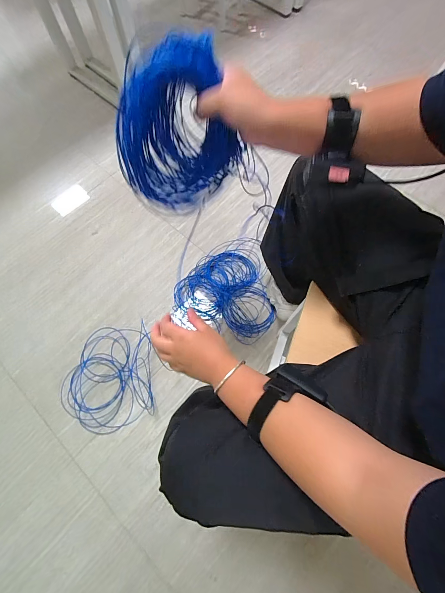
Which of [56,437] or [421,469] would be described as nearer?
[421,469]

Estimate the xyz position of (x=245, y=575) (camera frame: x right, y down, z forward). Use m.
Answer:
(0.066, 0.794, 0.753)

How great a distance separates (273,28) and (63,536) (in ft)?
8.92

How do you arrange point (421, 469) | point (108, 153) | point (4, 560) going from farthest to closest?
point (108, 153) → point (4, 560) → point (421, 469)

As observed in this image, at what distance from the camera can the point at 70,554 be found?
0.76 metres

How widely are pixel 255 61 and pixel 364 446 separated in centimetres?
198.7

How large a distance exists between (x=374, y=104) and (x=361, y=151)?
4.8 cm

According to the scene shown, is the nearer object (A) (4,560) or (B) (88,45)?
(A) (4,560)

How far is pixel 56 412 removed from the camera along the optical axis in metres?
0.89

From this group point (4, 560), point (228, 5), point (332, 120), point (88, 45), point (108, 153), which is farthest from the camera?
point (228, 5)

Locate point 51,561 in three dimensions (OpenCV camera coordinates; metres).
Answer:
(-0.492, 0.762, 0.761)

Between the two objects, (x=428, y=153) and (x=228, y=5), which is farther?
(x=228, y=5)

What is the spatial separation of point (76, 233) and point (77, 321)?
388mm

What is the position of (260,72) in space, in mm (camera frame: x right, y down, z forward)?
(215, -1265, 1498)

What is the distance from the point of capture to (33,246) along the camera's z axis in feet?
3.75

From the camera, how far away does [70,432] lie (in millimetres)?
865

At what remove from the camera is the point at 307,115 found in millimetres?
324

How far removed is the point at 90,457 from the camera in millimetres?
837

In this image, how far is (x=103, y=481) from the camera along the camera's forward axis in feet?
2.70

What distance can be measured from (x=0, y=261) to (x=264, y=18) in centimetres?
216.6

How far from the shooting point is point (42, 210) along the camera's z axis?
47.42 inches

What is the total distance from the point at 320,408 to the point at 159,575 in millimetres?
805

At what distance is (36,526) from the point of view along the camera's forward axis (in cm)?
79.5
